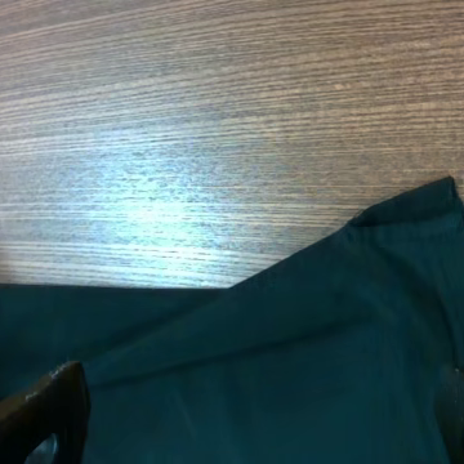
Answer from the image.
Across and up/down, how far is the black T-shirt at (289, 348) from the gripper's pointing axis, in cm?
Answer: right 1 centimetre, down 6 centimetres
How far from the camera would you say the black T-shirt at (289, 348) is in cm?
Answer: 20 centimetres
